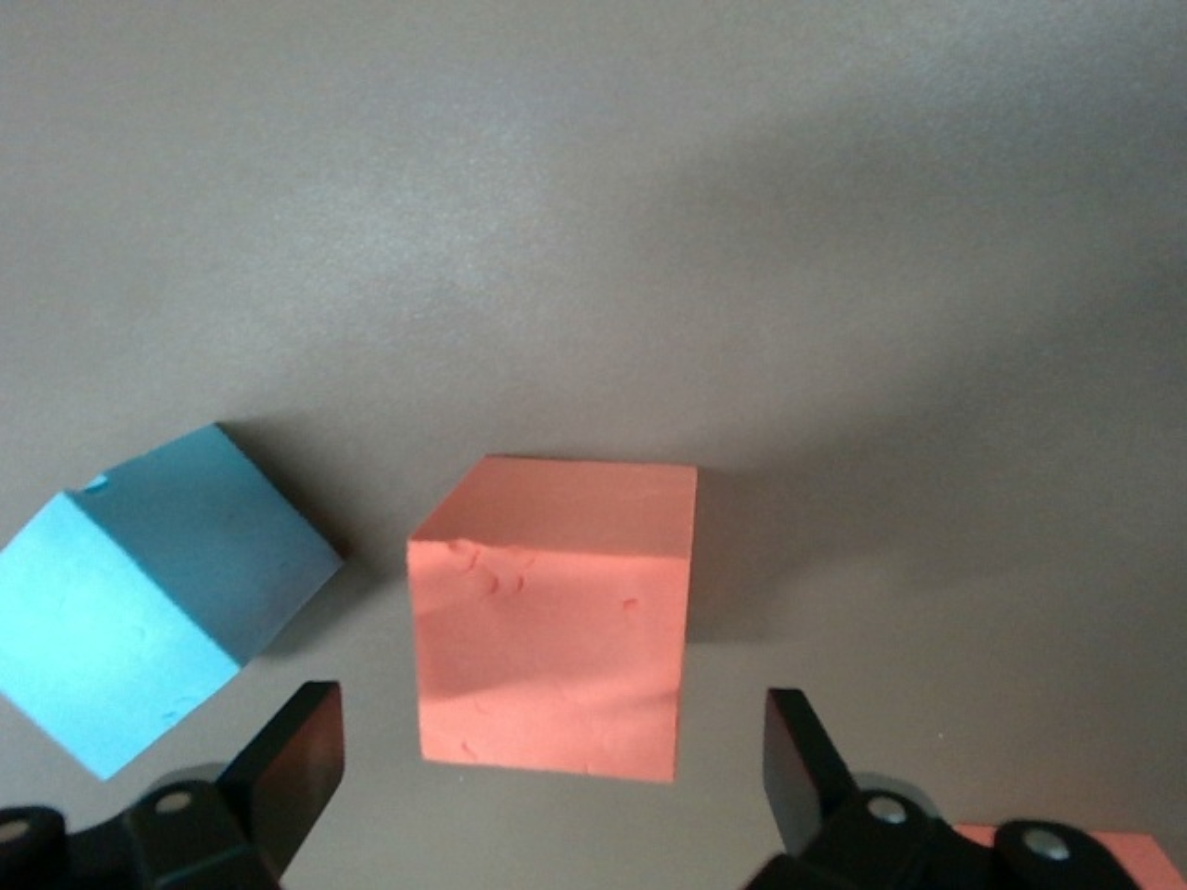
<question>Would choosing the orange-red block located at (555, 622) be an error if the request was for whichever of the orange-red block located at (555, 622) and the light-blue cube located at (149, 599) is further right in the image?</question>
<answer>no</answer>
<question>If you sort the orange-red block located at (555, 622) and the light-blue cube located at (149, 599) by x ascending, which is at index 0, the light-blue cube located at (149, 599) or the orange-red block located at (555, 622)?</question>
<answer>the light-blue cube</answer>
